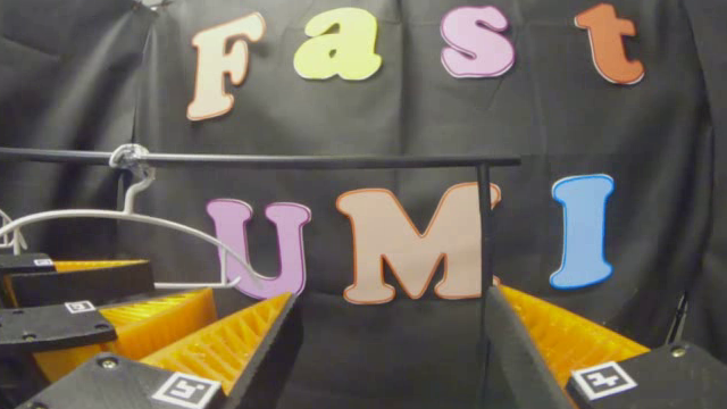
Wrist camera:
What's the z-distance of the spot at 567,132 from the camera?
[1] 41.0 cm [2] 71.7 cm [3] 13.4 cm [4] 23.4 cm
[2] 71.7 cm
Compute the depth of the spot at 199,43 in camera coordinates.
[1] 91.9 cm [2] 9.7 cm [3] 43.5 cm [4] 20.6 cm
[1] 91.9 cm
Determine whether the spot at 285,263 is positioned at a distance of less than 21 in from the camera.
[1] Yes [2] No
[2] No
